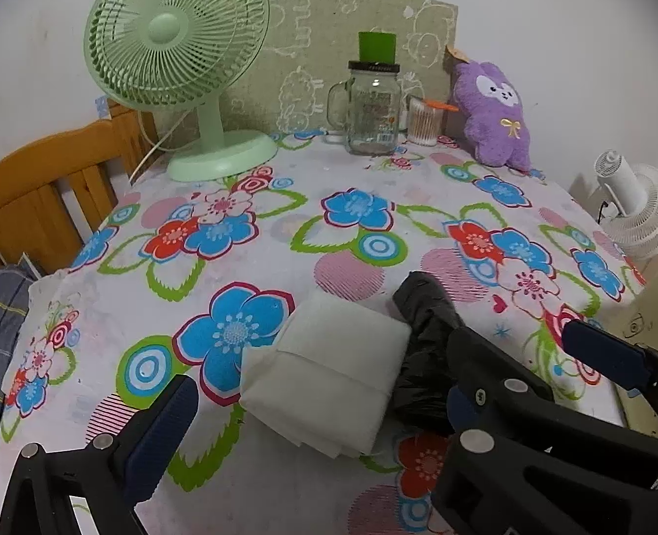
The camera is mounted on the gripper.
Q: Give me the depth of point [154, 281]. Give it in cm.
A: Point [154, 281] sits about 22.7 cm away.
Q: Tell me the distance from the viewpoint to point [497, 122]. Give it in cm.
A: 39.5 cm, roughly.
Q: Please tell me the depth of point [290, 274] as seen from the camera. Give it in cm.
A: Looks like 23.1 cm.
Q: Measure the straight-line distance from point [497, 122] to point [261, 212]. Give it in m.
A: About 0.396 m.
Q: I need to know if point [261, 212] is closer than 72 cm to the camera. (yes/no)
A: Yes
